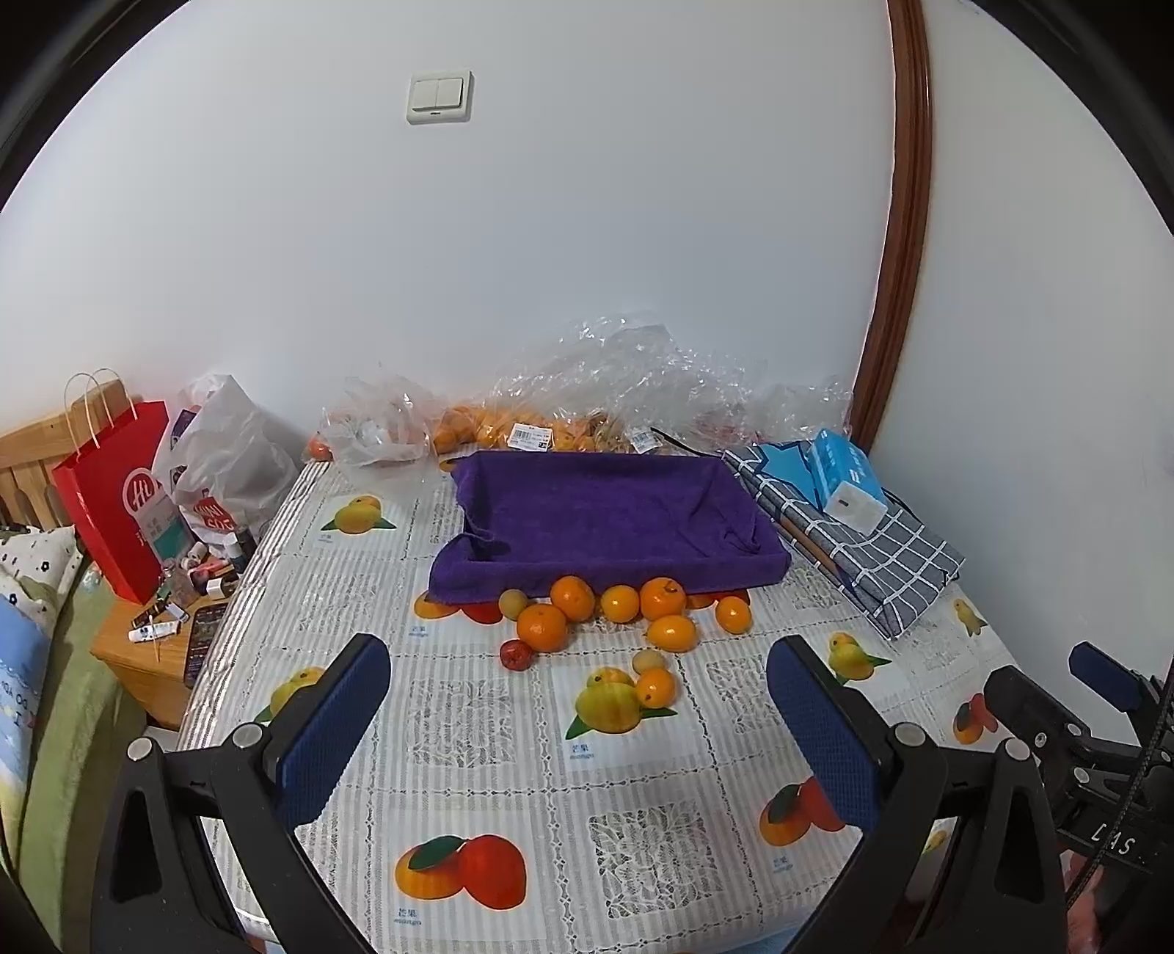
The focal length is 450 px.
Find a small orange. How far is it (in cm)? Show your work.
Location: (572, 594)
Edge pixels: (556, 581), (592, 615)
Size in the image = sqrt((592 - 556)**2 + (615 - 581)**2) = 50 px
Actual size ~ 4.3 cm
Distance from the camera = focal length * actual size / size in the image = 450 * 4.3 / 50 = 38.7 cm
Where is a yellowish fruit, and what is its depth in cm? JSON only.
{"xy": [609, 707], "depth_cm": 32.2}
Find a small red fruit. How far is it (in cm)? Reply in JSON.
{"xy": [515, 654], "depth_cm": 33.8}
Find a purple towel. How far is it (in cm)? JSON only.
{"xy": [601, 518], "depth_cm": 51.4}
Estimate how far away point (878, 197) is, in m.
0.538
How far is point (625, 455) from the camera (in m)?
0.578
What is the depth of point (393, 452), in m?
0.498
